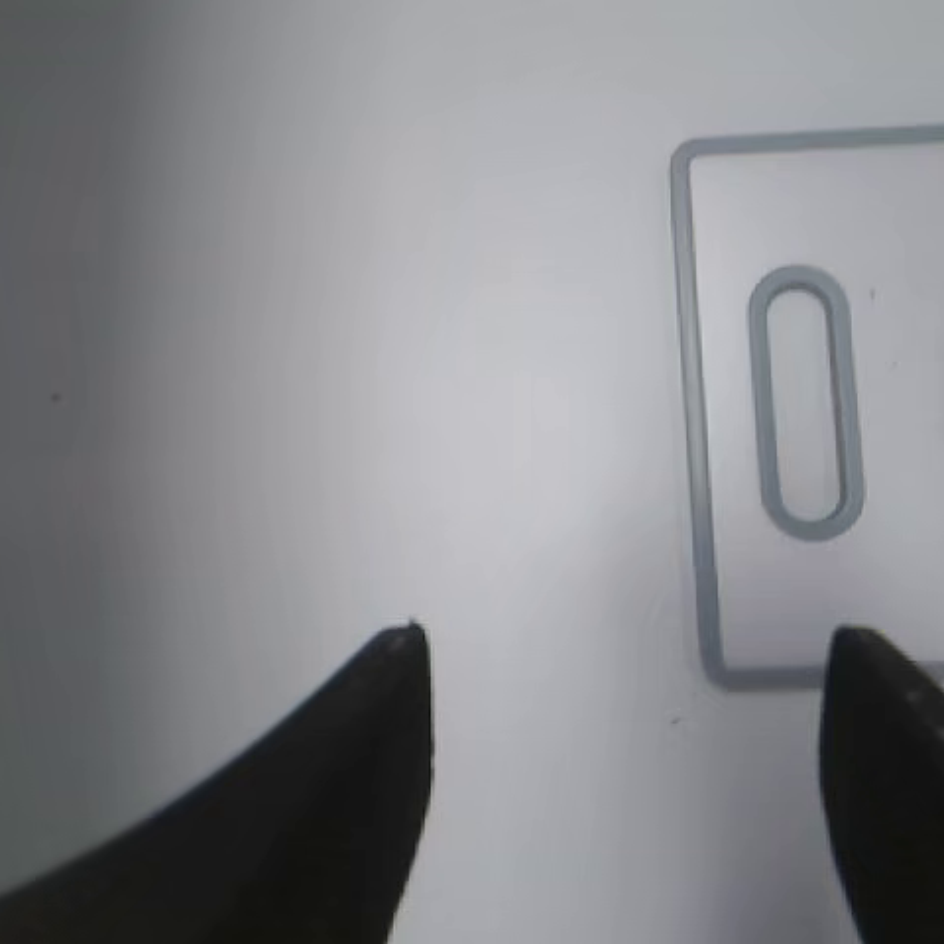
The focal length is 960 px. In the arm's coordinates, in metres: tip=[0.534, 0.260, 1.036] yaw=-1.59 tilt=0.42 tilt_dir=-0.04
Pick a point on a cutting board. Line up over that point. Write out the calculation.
Cutting board: pixel (891, 404)
Going straight down, the gripper lands at: (606, 565)
Error right in the picture ~ 0.114 m
Error up in the picture ~ 0.066 m
Picture right, in the arm's axes = (cos(yaw), sin(yaw)) = (cos(-1.59), sin(-1.59)) = (-0.019, -1.000)
Picture up, in the arm's axes = (-sin(yaw), cos(yaw)) = (1.000, -0.019)
Move = error right * picture right + error up * picture up = 0.114 * (-0.019, -1.000) + 0.066 * (1.000, -0.019) = (0.064, -0.115) m
New position = tip + move = (0.534, 0.260) + (0.064, -0.115) = (0.598, 0.145) m
Distance to move = sqrt(0.064**2 + (-0.115)**2) = 0.132 m
Lined up before moving (within 0.02 m)? 0.132 >= 0.02, so no
